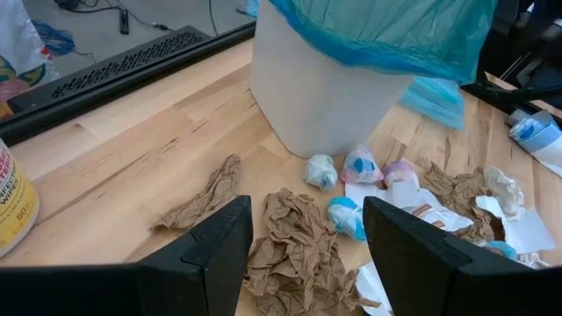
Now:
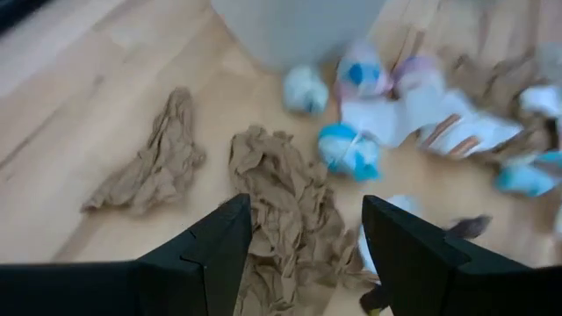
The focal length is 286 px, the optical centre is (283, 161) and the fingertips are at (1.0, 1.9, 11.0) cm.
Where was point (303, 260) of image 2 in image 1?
[318, 284]
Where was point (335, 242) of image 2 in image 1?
[340, 277]
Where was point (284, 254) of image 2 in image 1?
[306, 275]
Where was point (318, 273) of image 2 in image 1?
[323, 305]
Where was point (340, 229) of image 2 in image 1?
[343, 272]
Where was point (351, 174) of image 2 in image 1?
[352, 234]
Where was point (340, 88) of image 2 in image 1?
[346, 174]
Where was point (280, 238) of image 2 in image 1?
[303, 265]
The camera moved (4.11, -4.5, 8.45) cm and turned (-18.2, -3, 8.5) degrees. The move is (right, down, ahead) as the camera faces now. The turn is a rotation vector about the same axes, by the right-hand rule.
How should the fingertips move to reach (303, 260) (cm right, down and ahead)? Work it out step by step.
Same point in image 1: (318, 284)
Lens distortion: small
Corrected for the turn = (318, 284) rotated by (18.2, 3, -8.5) degrees = (340, 180)
Shift in y = 180 - 260 = -80 px
Pixels from centre = 180 - 161 = 19 px
Depth = (focal length * move down - pixels from centre * move ahead) / shift = (286 * (-4.5) - 19 * 8.45) / (-80) = (-1287 - 160.55) / (-80) = -1447.55 / (-80) = 18.1 cm
Right of the camera = (x - centre x) * depth / focal length = (303 - 283) * 18.1 / 286 = 1.3 cm
Down from the camera = (y - centre y) * depth / focal length = (260 - 161) * 18.1 / 286 = 6.3 cm
From the fingertips = (right, down, depth) - fingertips = (1.3, 6.3, 18.1) - (1.0, 1.9, 11.0) = (0.3, 4.4, 7.1) cm
Between the fingers? no
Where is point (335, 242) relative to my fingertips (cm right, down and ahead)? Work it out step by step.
Same point in image 1: (340, 277)
Lens distortion: small
Corrected for the turn = (340, 277) rotated by (18.2, 3, -8.5) degrees = (361, 171)
Shift in y = 171 - 242 = -71 px
Pixels from centre = 171 - 161 = 10 px
Depth = (focal length * move down - pixels from centre * move ahead) / shift = (286 * (-4.5) - 10 * 8.45) / (-71) = (-1287 - 84.5) / (-71) = -1371.5 / (-71) = 19.3 cm
Right of the camera = (x - centre x) * depth / focal length = (335 - 283) * 19.3 / 286 = 3.5 cm
Down from the camera = (y - centre y) * depth / focal length = (242 - 161) * 19.3 / 286 = 5.5 cm
From the fingertips = (right, down, depth) - fingertips = (3.5, 5.5, 19.3) - (1.0, 1.9, 11.0) = (2.5, 3.6, 8.3) cm
Between the fingers? no
